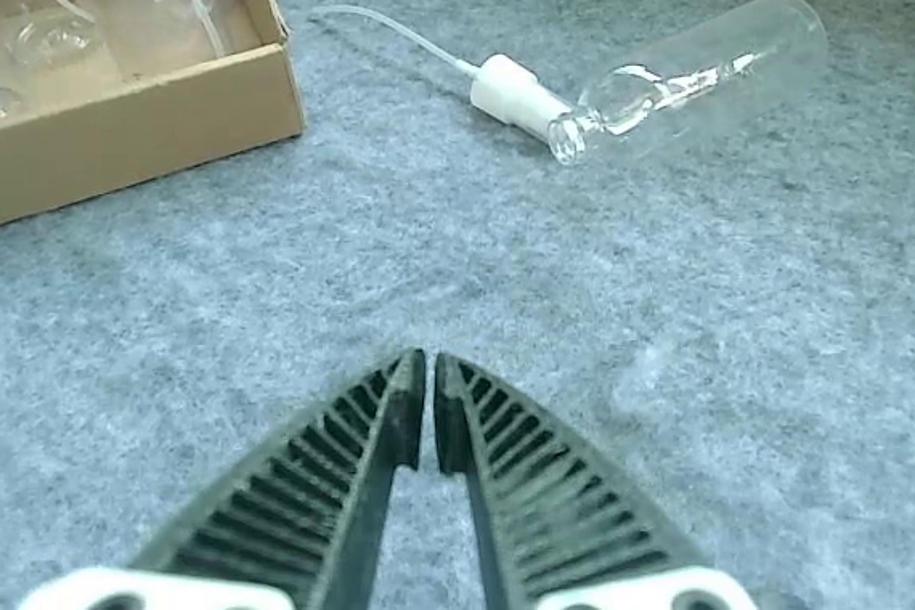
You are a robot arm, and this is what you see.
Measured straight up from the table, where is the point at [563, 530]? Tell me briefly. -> It's 10.0 cm up.
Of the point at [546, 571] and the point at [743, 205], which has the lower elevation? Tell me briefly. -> It's the point at [743, 205].
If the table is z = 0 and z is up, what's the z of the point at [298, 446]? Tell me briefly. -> It's 9.6 cm up.
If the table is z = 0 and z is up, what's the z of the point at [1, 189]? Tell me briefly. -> Its height is 1.7 cm.
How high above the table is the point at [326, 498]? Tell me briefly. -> It's 9.7 cm up.
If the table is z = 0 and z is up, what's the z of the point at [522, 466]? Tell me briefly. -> Its height is 9.5 cm.
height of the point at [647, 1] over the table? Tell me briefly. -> It's 0.0 cm up.
